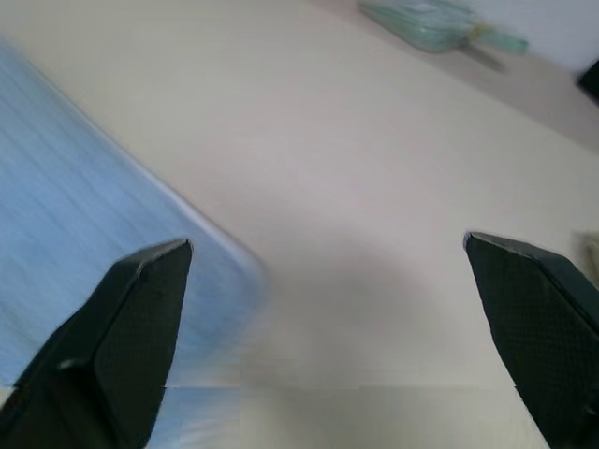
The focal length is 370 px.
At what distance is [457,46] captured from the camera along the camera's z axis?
474mm

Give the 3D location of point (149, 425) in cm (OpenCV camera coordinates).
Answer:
(-2.8, 3.9, 7.1)

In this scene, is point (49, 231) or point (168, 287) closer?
point (168, 287)

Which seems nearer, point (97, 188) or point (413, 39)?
point (97, 188)

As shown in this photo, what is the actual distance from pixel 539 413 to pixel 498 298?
24 millimetres

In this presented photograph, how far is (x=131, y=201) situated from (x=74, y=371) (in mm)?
172

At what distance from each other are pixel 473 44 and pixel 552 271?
1.716ft

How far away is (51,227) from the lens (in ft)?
0.622

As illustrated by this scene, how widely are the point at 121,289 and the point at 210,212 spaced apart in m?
0.156

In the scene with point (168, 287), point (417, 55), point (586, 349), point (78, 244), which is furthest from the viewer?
point (417, 55)

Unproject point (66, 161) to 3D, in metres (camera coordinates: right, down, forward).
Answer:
(-0.136, -0.038, 0.219)

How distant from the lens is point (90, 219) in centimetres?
19.9

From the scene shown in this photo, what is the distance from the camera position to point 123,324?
0.063m

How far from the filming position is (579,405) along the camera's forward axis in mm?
61

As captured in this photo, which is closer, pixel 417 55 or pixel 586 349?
pixel 586 349

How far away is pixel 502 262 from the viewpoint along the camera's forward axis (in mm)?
83

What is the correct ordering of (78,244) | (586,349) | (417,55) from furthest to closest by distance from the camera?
(417,55), (78,244), (586,349)

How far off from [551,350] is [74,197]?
222 millimetres

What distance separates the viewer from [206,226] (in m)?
0.212

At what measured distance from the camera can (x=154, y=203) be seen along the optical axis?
0.215 m

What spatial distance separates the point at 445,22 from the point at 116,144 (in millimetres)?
426

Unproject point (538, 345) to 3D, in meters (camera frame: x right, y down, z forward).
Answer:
(0.047, 0.023, 0.071)

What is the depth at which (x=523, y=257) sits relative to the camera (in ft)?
0.245
